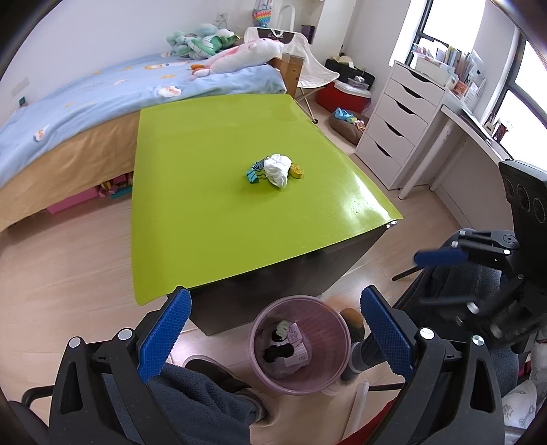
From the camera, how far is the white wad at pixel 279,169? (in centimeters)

approximately 30.6 centimeters

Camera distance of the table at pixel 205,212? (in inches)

approximately 11.2 inches

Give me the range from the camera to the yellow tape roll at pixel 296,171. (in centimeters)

approximately 35.7 centimeters

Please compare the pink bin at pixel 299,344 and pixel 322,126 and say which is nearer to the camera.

the pink bin at pixel 299,344

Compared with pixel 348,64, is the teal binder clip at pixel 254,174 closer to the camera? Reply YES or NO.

YES

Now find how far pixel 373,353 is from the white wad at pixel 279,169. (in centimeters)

approximately 41.1 centimeters

